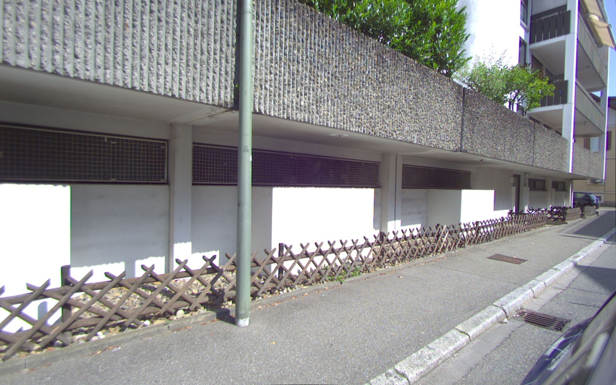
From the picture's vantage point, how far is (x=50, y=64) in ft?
7.27

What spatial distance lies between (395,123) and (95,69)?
394 cm

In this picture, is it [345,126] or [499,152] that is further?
[499,152]

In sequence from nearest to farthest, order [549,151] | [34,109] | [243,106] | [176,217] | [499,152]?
[243,106], [34,109], [176,217], [499,152], [549,151]

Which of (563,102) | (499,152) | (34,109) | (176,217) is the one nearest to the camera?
(34,109)

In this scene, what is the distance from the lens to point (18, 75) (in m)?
2.48

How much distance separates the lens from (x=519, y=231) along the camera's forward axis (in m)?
9.87

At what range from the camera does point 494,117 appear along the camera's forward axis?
755cm

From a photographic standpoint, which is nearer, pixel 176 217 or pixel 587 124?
pixel 176 217

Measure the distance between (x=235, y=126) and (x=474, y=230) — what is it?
6346 millimetres

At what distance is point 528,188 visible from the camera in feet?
46.4

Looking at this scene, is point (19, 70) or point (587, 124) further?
point (587, 124)

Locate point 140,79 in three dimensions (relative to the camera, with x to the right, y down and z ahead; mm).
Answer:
(-1339, -865, 2610)

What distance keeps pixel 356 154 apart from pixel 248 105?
4.30m

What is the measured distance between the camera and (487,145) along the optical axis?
7.33 metres

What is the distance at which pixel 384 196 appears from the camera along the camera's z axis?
769 centimetres

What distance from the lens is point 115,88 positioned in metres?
2.74

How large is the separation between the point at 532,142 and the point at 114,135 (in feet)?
35.3

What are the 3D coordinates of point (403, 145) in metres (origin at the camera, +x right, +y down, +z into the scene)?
(1.96, -0.82, 6.31)

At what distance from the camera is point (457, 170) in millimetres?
10441

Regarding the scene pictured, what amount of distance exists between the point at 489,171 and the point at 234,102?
1103 cm

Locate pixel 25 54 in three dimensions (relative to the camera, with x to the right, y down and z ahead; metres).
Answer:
(-1.87, -0.87, 2.14)

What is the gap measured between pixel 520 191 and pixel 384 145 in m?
11.4
